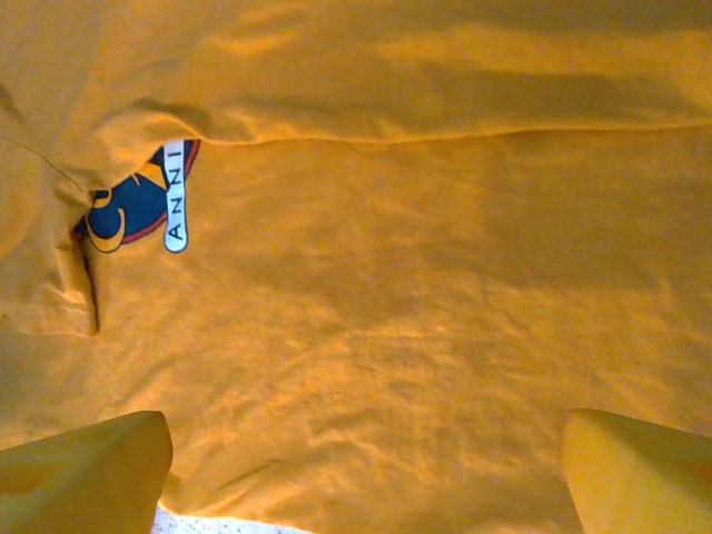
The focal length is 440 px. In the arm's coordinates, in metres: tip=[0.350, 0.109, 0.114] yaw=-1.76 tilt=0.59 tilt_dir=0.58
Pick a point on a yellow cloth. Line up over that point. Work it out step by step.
Yellow cloth: pixel (376, 328)
Going straight down, the gripper lands at: (461, 343)
Offset right in the image: about -0.038 m
Offset up in the image: about 0.004 m
Image right, in the arm's axes = (cos(yaw), sin(yaw)) = (cos(-1.76), sin(-1.76)) = (-0.188, -0.982)
Image up, in the arm's axes = (-sin(yaw), cos(yaw)) = (0.982, -0.188)
Move = offset right * image right + offset up * image up = -0.038 * (-0.188, -0.982) + 0.004 * (0.982, -0.188) = (0.011, 0.037) m
New position = tip + move = (0.350, 0.109) + (0.011, 0.037) = (0.361, 0.146) m
Length of the move = sqrt(0.011^2 + 0.037^2) = 0.039 m
Already lined up (within 0.02 m)? 0.039 >= 0.02, so no
